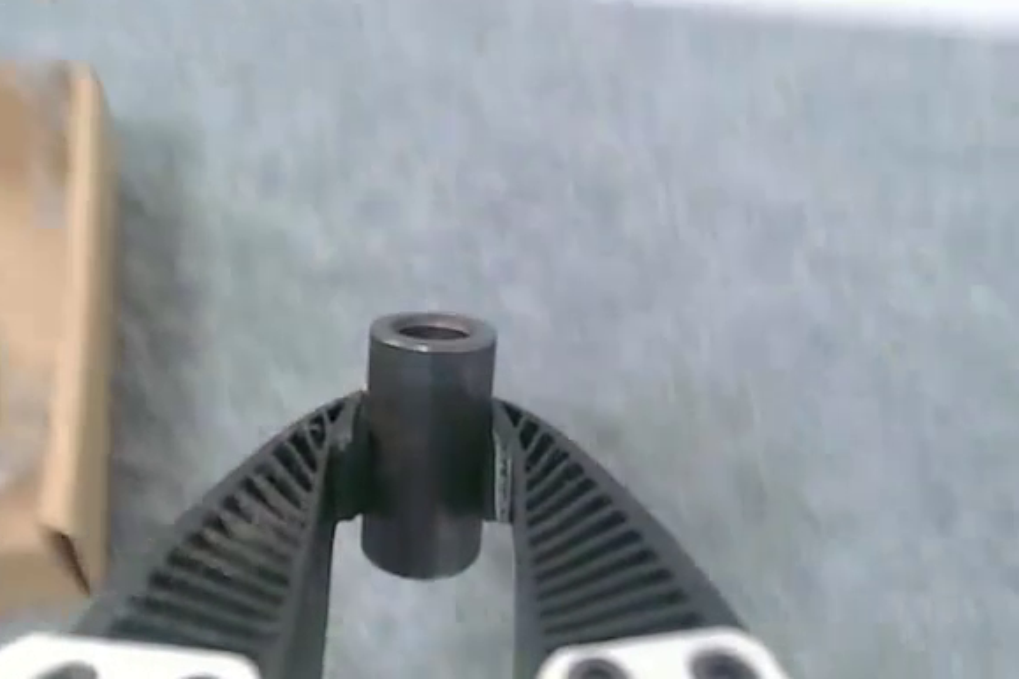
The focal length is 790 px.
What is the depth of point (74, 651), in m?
0.07
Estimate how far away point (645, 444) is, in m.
0.28
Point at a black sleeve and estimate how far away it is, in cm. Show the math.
Position in the image: (430, 417)
Edge pixels: (426, 579), (429, 314)
Apparent size = sqrt((429 - 426)**2 + (579 - 314)**2) = 265 px
Physical size ~ 4.1 cm
Depth = focal length * physical size / apparent size = 790 * 4.1 / 265 = 12.2 cm
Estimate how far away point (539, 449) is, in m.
0.11
